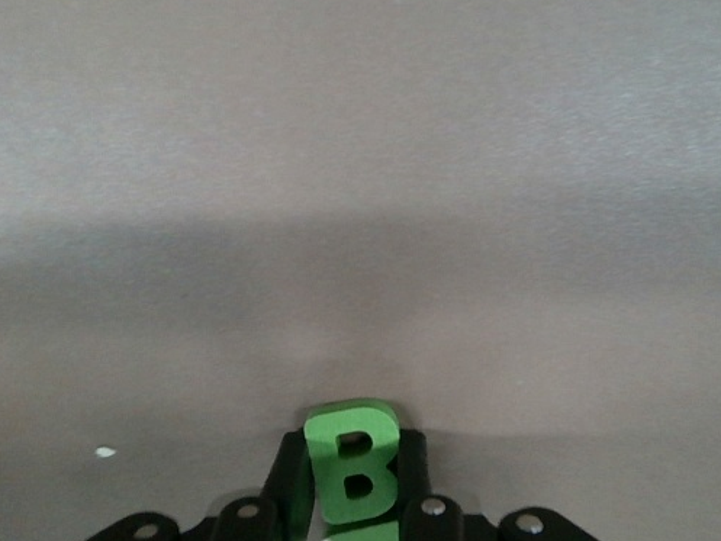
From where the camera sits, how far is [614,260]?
147mm

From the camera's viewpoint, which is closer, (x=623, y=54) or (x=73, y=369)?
(x=623, y=54)

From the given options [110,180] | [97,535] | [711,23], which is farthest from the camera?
[110,180]

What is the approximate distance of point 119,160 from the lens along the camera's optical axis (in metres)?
0.161

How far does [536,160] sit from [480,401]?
6.8 cm

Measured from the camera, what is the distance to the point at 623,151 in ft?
0.471

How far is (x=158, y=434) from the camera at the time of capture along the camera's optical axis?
6.67 inches

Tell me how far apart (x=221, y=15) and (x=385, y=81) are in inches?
1.90

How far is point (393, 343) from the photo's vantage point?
157mm

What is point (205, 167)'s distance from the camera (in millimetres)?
158

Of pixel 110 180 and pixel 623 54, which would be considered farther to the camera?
pixel 110 180

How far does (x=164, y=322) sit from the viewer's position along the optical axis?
165mm

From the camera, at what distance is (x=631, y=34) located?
140mm

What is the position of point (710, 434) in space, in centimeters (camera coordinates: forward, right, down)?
(15.0, 9.7, 4.6)

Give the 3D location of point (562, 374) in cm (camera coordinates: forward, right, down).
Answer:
(15.3, 5.6, 2.9)

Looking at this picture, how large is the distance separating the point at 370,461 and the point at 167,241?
0.274 ft

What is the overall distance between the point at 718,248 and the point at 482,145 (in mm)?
69

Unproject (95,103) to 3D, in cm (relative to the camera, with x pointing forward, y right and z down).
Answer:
(15.9, -7.4, -4.7)

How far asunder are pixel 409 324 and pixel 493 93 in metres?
0.066

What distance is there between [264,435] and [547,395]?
82mm

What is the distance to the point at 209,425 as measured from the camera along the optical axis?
16.7 centimetres

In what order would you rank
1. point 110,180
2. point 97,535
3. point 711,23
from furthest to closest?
1. point 110,180
2. point 711,23
3. point 97,535

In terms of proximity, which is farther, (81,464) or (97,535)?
(81,464)
